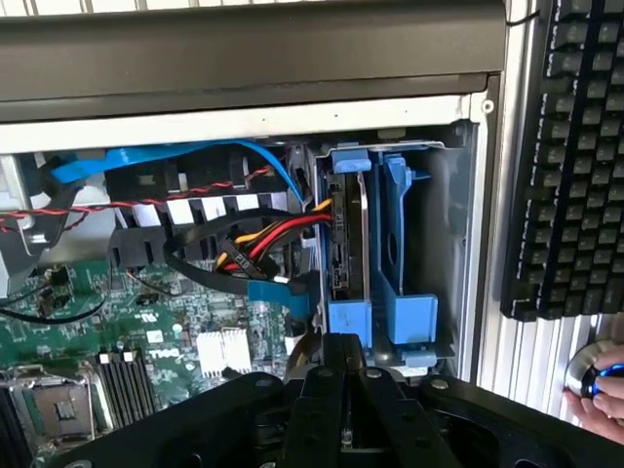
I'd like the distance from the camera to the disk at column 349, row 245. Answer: 7.4 in
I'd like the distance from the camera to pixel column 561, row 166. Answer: 12.2 in
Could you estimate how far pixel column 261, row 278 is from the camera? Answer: 5.7 in
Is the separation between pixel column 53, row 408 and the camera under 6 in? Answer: No
